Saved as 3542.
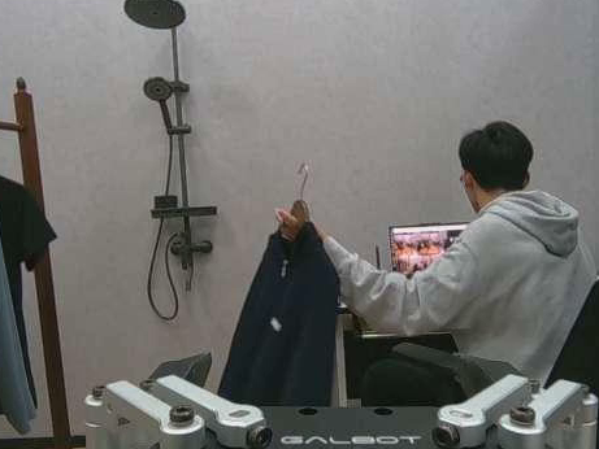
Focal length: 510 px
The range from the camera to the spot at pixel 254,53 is 232cm.
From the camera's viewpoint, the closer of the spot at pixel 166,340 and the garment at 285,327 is the garment at 285,327.
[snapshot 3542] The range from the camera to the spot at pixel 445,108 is 227cm.
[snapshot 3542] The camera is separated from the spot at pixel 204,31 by 233cm.
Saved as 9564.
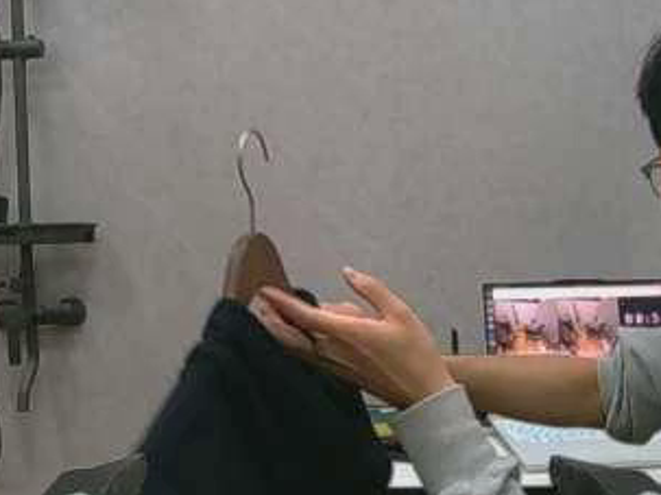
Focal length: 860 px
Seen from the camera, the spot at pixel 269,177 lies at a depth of 174cm.
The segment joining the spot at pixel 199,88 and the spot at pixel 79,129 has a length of 26cm.
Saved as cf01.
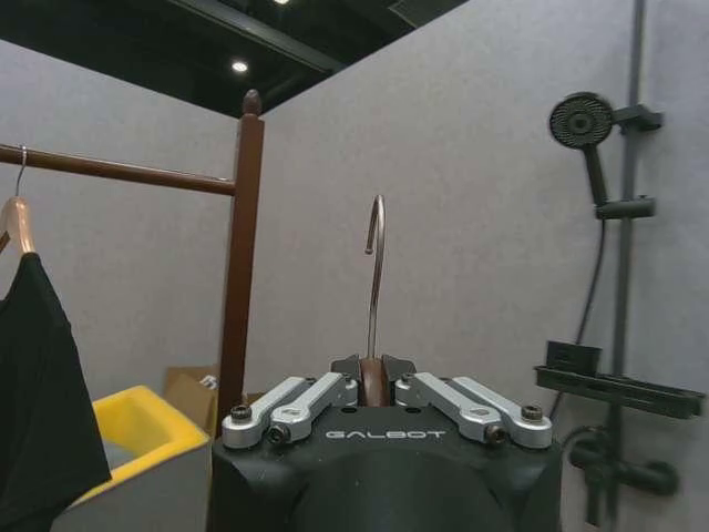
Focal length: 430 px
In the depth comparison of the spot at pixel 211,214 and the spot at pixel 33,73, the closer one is the spot at pixel 33,73.
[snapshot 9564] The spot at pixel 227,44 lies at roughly 173cm from the camera.
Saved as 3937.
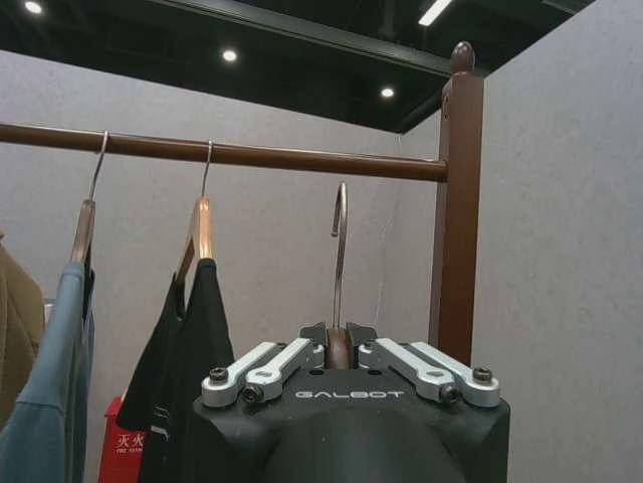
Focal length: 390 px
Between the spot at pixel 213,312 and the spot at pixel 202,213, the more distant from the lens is the spot at pixel 202,213.
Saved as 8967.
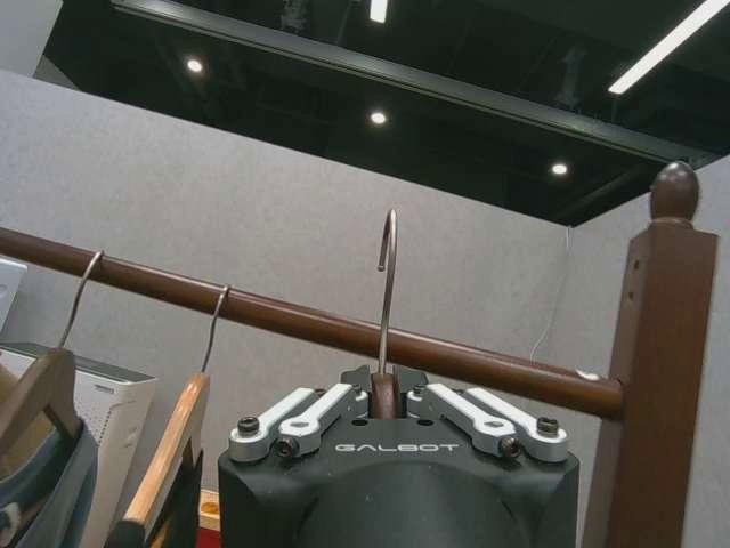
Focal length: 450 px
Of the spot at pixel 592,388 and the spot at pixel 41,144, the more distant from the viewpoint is the spot at pixel 41,144.
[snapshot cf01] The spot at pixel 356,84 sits 178cm from the camera.
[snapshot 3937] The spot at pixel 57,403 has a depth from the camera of 26cm.
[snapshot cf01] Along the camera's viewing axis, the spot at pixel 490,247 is 121cm out.
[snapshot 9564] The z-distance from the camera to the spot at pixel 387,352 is 72cm.
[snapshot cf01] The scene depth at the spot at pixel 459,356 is 125cm.
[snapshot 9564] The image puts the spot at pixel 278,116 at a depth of 173cm.
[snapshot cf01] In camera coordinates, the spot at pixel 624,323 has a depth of 88cm.
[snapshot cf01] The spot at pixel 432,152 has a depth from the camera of 141cm.
